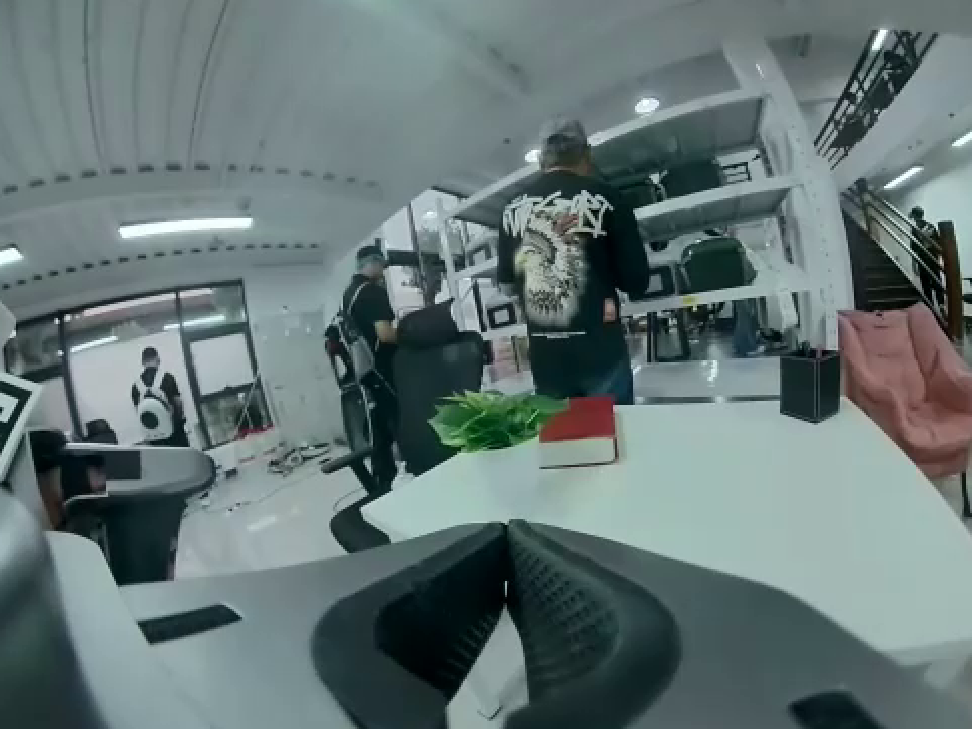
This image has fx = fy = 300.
[INFO] real length of the plant at pixel 473,419: 16 cm
[INFO] the plant at pixel 473,419 real width: 8 cm
